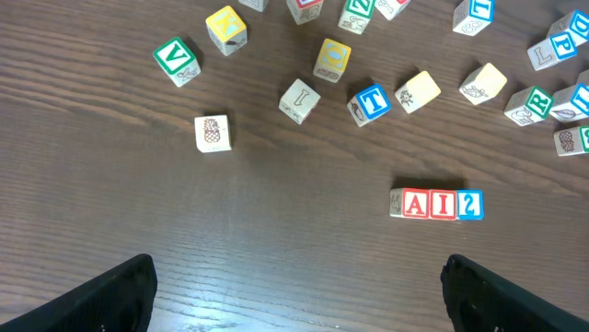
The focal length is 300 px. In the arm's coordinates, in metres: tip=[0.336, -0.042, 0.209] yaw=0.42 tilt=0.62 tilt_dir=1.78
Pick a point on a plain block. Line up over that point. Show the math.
Plain block: pixel (299, 100)
Where the gripper would land: (263, 230)
Error right in the image ≈ 0.031 m
Error up in the image ≈ 0.128 m
Image right, in the arm's axes = (cos(yaw), sin(yaw)) = (cos(0.42), sin(0.42)) = (0.913, 0.408)
Image up, in the arm's axes = (-sin(yaw), cos(yaw)) = (-0.408, 0.913)
Move = error right × image right + error up × image up = 0.031 × (0.913, 0.408) + 0.128 × (-0.408, 0.913) = (-0.024, 0.130) m
Target = tip + move = (0.336, -0.042) + (-0.024, 0.130) = (0.312, 0.088) m
Length of the move = √((-0.024)² + 0.130²) = 0.132 m
Lined up before moving (within 0.02 m)? 0.132 ≥ 0.02, so no
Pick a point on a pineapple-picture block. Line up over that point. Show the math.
Pineapple-picture block: pixel (212, 125)
Where the gripper would land: (263, 230)
Error right in the image ≈ -0.053 m
Error up in the image ≈ 0.098 m
Image right, in the arm's axes = (cos(yaw), sin(yaw)) = (cos(0.42), sin(0.42)) = (0.913, 0.408)
Image up, in the arm's axes = (-sin(yaw), cos(yaw)) = (-0.408, 0.913)
Move = error right × image right + error up × image up = -0.053 × (0.913, 0.408) + 0.098 × (-0.408, 0.913) = (-0.088, 0.068) m
Target = tip + move = (0.336, -0.042) + (-0.088, 0.068) = (0.248, 0.026) m
Length of the move = √((-0.088)² + 0.068²) = 0.111 m
Lined up before moving (within 0.02 m)? 0.111 ≥ 0.02, so no
